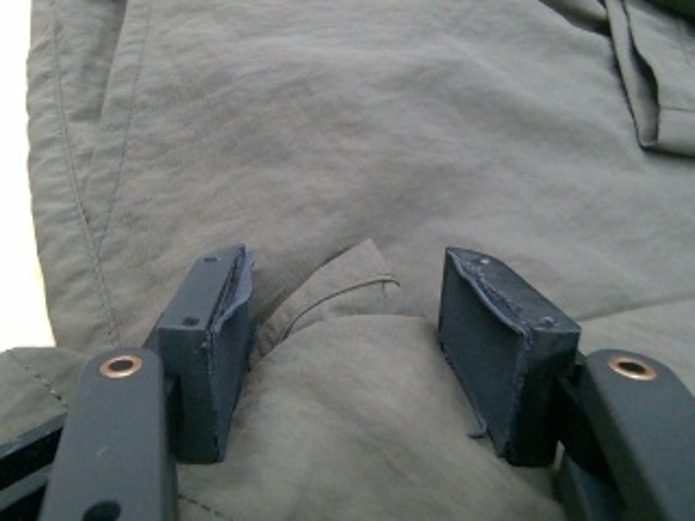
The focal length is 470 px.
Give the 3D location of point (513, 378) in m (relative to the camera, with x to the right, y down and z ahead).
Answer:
(0.025, 0.018, 0.073)

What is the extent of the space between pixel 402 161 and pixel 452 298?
63 millimetres

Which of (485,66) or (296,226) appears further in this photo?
(485,66)

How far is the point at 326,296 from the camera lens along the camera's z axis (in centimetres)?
9.9

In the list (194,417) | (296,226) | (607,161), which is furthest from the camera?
(607,161)

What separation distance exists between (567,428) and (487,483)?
0.047 feet

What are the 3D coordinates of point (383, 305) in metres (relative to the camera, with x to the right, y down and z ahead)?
(0.007, 0.009, 0.100)

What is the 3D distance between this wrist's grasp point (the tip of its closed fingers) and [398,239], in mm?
22

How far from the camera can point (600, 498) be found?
0.065 meters

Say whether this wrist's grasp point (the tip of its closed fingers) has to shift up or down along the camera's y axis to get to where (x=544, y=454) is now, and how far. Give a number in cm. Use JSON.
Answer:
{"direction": "down", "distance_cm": 2.2}

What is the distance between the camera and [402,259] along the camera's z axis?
119 millimetres

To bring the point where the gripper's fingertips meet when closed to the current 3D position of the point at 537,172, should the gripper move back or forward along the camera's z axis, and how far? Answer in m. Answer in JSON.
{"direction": "forward", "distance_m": 0.041}

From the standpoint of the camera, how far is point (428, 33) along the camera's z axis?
18.6 cm

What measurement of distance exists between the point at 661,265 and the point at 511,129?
64 millimetres

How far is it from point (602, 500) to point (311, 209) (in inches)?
3.44

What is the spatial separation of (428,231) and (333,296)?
0.041 metres

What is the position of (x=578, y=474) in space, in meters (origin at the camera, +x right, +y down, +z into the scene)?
(0.032, 0.030, 0.069)

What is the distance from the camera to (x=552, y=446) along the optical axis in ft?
0.246

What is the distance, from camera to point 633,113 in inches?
7.07

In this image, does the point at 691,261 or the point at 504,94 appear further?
the point at 504,94

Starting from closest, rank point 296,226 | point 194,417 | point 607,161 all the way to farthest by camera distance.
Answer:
point 194,417
point 296,226
point 607,161

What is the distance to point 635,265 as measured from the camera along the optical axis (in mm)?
130

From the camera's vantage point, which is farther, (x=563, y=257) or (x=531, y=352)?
(x=563, y=257)

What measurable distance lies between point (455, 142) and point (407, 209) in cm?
3.9

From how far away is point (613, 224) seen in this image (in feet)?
0.470

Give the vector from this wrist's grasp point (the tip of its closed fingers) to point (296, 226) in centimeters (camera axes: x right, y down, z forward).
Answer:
(-1.2, -1.6, 0.6)

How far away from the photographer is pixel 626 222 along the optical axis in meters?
0.145
